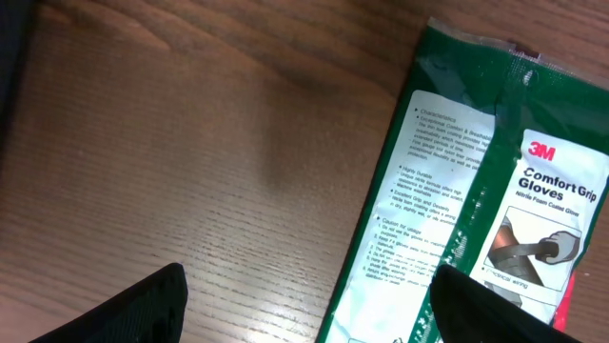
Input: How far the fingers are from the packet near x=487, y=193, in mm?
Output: 138
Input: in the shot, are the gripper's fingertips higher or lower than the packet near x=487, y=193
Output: lower
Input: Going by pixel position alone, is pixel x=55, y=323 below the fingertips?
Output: yes
